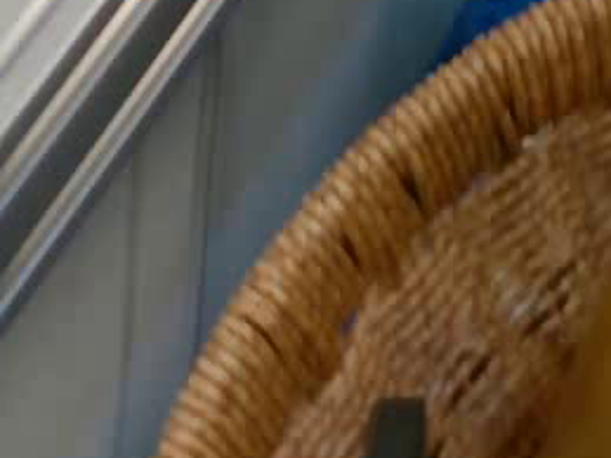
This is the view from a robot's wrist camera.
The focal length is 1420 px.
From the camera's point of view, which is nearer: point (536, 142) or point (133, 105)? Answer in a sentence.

The closer one is point (536, 142).

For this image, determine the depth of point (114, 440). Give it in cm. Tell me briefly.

Roughly 60.5 centimetres from the viewpoint.

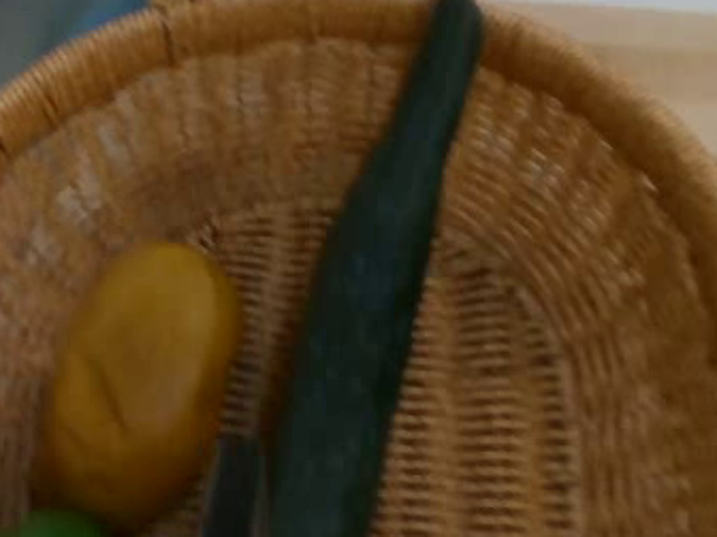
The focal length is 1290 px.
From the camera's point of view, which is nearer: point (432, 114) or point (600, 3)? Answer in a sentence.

The closer one is point (432, 114).

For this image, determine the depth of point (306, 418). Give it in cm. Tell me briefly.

Roughly 36.6 centimetres from the viewpoint.

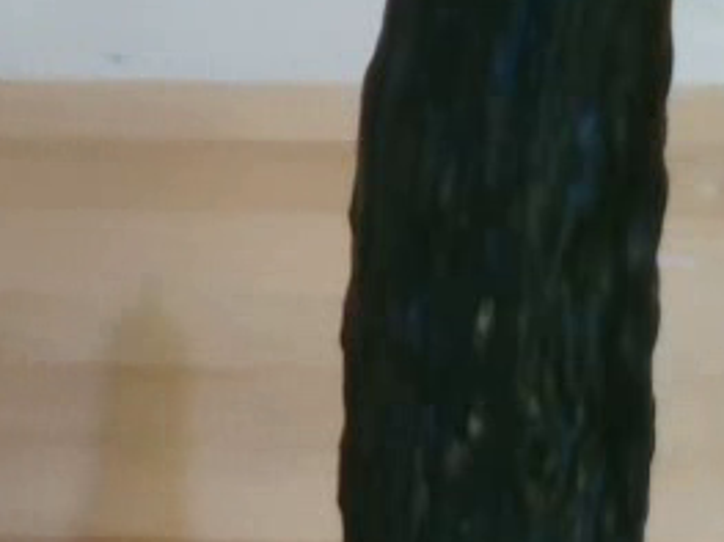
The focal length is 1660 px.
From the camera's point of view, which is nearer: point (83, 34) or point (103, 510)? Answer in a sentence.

The closer one is point (103, 510).

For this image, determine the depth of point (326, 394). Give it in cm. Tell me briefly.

Roughly 43.0 centimetres from the viewpoint.

